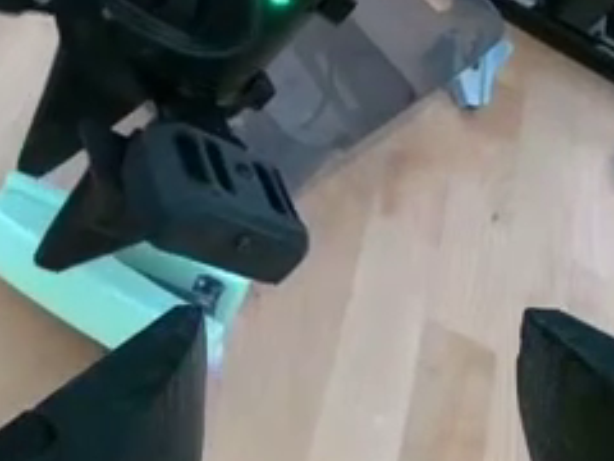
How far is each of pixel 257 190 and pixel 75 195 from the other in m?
0.078

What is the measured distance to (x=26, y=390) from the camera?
1.170 feet

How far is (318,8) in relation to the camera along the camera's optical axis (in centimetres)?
26.5

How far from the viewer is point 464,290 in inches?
19.33

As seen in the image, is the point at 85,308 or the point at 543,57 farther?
the point at 543,57

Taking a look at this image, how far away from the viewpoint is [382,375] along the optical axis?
440mm

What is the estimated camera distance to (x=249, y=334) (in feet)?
1.371

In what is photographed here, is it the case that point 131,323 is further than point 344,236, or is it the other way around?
point 344,236

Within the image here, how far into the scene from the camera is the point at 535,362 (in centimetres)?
10.1

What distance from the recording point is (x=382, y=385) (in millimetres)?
437

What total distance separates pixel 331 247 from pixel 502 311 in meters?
0.113

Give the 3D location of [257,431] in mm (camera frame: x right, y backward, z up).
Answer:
(-24, -395, -94)

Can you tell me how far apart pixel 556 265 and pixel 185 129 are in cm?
35.6

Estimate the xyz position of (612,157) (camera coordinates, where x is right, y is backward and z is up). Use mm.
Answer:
(224, -614, 54)

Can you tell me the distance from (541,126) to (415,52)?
118 millimetres

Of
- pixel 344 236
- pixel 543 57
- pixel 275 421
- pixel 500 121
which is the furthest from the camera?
pixel 543 57

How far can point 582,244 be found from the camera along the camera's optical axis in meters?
0.554

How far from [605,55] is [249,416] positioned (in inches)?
16.74

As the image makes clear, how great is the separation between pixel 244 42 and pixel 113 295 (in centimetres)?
13.7

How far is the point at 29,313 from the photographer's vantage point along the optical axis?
37.3 cm

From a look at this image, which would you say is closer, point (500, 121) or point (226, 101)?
point (226, 101)

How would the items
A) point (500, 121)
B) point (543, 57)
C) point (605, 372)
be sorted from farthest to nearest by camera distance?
1. point (543, 57)
2. point (500, 121)
3. point (605, 372)

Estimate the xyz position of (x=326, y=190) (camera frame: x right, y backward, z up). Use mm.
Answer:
(11, -483, 23)
